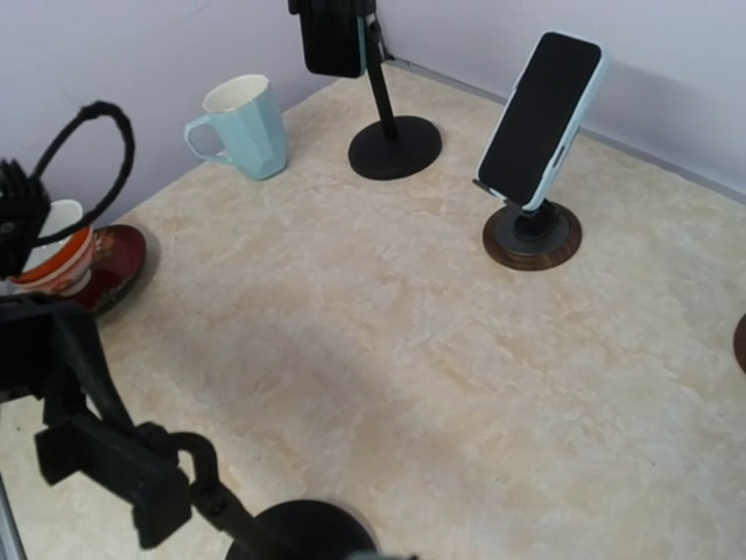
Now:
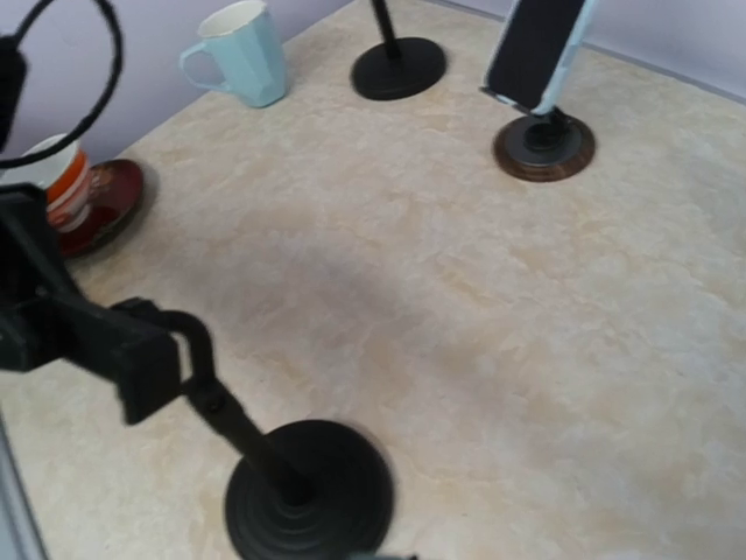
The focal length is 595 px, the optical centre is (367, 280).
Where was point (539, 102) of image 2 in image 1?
[529, 200]
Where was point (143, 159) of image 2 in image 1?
[145, 225]
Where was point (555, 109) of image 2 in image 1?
[544, 201]
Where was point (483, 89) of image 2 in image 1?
[476, 182]
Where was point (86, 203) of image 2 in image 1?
[89, 268]
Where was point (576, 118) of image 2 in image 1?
[563, 206]
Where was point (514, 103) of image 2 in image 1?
[505, 198]
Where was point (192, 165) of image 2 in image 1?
[193, 234]
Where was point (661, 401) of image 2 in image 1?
[634, 491]
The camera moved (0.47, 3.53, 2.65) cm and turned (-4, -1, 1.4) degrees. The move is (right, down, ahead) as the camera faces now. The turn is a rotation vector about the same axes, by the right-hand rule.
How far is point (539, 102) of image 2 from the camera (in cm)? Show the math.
Match in image 1: (529, 200)
Lens distortion: too large to triangulate
Estimated depth ≈ 44.3 cm
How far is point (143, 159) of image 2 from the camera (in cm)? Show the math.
Match in image 1: (145, 225)
Lens distortion: too large to triangulate
Estimated depth ≈ 70.5 cm
